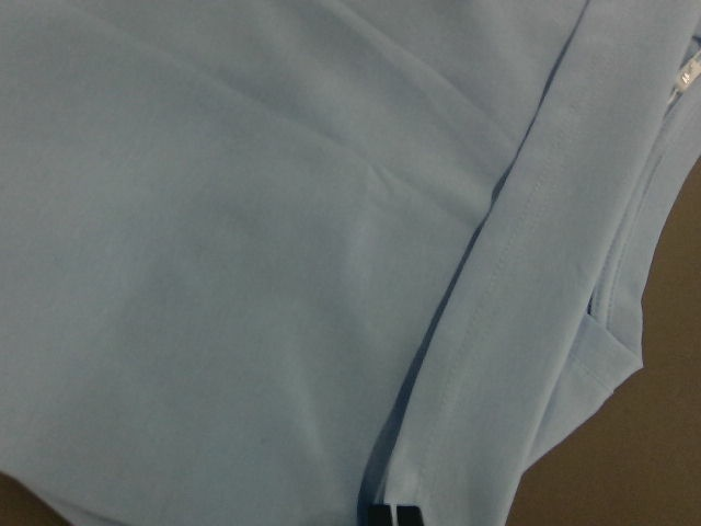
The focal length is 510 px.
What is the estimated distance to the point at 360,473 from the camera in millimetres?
175

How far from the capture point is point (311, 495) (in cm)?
16.9

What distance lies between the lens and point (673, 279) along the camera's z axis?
218 mm

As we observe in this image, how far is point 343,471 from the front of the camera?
0.569 ft

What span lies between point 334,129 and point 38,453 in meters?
0.144

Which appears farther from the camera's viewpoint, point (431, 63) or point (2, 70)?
point (431, 63)

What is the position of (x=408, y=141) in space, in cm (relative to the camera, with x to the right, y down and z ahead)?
(2.2, -4.6, 19.7)

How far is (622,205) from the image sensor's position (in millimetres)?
209

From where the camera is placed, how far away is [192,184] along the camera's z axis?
0.176 meters

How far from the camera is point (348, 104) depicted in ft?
0.634

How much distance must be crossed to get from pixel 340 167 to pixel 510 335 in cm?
9.0

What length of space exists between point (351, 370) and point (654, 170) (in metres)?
0.161

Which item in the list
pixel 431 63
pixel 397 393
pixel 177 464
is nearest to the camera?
pixel 177 464

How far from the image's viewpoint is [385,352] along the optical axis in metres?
0.183

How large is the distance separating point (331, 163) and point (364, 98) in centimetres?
3.0

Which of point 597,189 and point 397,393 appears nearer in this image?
point 397,393

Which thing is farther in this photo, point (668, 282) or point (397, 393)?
point (668, 282)

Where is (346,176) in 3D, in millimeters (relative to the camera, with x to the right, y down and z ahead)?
(-2, -32, 189)

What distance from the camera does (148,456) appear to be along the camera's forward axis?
159mm

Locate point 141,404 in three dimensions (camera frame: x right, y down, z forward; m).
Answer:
(-0.067, 0.046, 0.162)

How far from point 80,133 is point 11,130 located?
21 mm

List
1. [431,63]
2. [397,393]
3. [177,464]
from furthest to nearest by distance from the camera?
[431,63]
[397,393]
[177,464]
